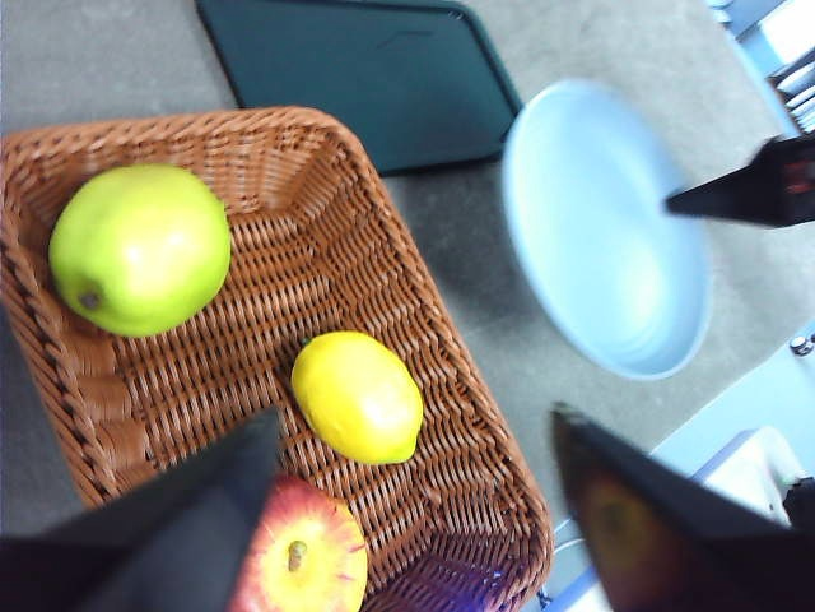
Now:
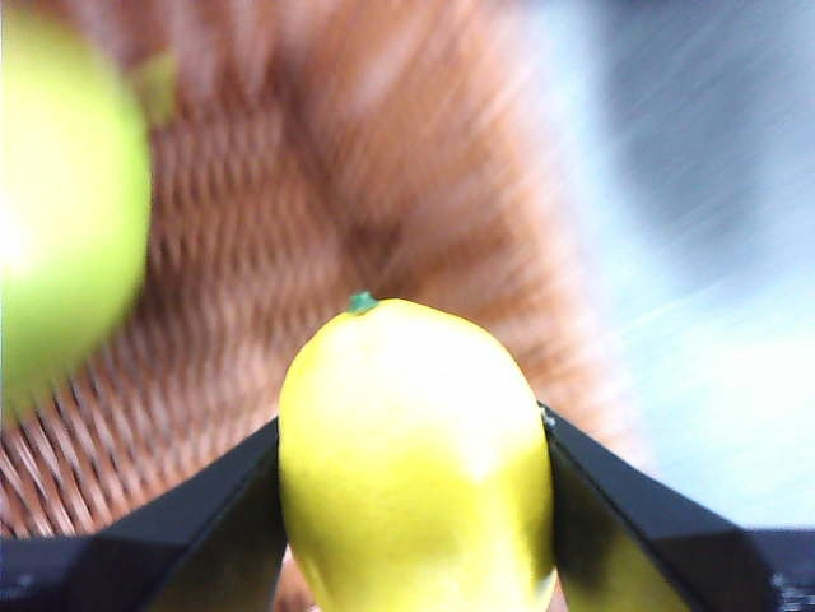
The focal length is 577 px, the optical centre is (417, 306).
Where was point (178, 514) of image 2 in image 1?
on the gripper
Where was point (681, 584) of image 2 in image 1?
on the gripper
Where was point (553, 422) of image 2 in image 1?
on the gripper
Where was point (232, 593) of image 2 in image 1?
on the gripper
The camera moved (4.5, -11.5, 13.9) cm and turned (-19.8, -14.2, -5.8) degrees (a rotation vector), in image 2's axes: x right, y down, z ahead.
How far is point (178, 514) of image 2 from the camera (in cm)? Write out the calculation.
Same point in image 1: it moves with the camera, so can't triangulate
Depth ≈ 8.5 cm
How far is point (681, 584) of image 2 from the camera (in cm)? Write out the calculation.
Same point in image 1: it moves with the camera, so can't triangulate
Depth ≈ 7.5 cm
